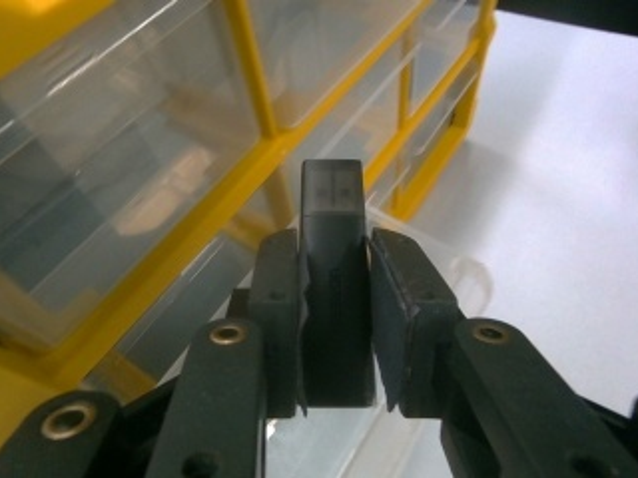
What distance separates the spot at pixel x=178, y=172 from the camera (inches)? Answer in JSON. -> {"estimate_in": 5.8}
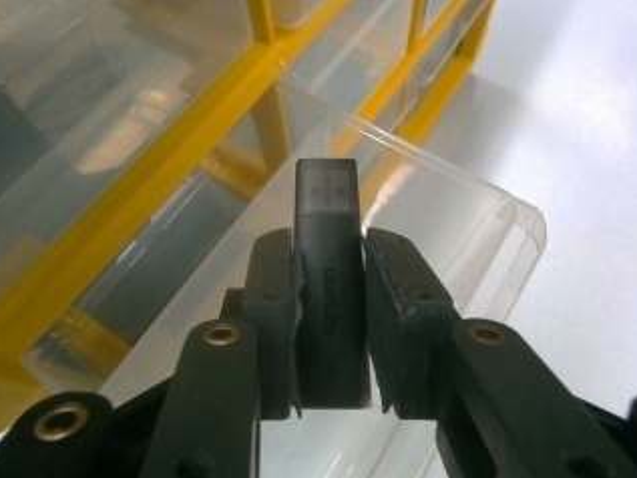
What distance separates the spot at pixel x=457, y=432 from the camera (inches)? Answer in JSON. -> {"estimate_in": 2.7}
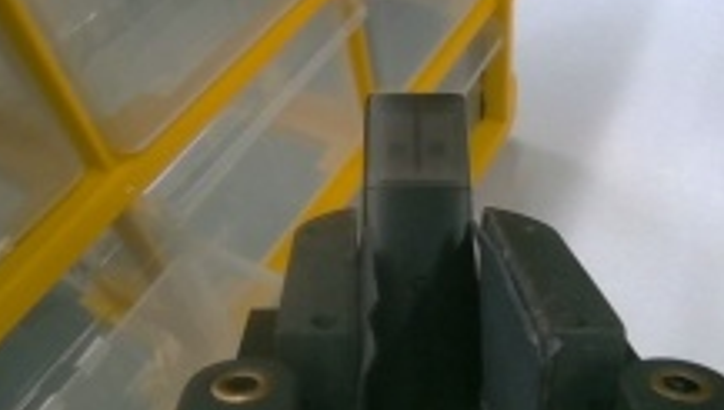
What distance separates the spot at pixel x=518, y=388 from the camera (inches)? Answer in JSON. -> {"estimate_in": 3.1}
